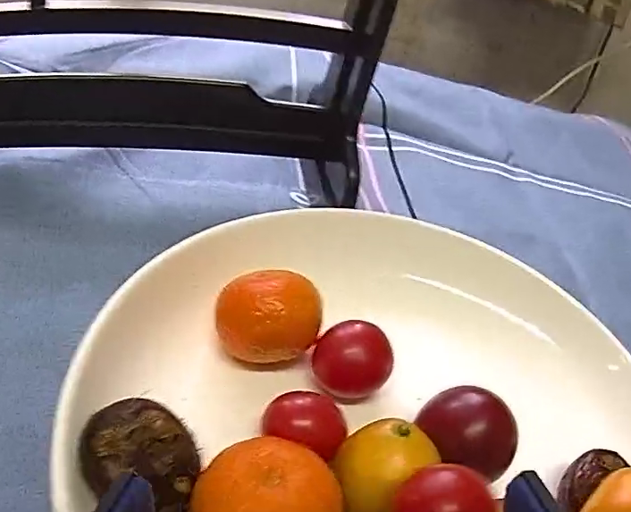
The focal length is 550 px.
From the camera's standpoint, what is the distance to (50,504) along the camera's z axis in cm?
15.9

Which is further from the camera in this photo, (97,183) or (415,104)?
(415,104)

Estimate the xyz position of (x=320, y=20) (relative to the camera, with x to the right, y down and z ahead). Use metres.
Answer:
(0.002, -0.125, 0.274)

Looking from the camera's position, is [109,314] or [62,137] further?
[62,137]

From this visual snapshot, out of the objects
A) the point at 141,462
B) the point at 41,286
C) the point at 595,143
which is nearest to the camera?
the point at 141,462

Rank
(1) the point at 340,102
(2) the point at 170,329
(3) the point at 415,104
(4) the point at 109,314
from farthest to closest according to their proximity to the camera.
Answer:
1. (3) the point at 415,104
2. (1) the point at 340,102
3. (2) the point at 170,329
4. (4) the point at 109,314

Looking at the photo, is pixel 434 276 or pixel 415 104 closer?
pixel 434 276

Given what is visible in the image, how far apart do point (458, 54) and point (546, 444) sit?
0.925 metres

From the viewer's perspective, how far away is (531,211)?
38.9cm

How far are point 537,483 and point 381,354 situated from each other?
4.41 inches

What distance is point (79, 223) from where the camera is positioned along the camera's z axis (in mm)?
272

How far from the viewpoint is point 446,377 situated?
0.237 m

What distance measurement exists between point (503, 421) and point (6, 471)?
0.592ft

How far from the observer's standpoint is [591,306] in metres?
0.316

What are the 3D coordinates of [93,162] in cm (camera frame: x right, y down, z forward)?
(-13.2, -5.9, 30.8)

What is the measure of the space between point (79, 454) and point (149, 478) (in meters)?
0.023

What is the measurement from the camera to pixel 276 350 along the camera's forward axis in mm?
207

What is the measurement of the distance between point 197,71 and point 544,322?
0.322 m

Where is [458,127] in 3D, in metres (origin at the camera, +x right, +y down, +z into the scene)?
(0.123, -0.115, 0.464)

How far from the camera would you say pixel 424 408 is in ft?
0.624

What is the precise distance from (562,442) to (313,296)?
0.131m

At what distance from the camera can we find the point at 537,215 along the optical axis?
1.266 feet

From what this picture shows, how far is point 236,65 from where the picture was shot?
0.439 m
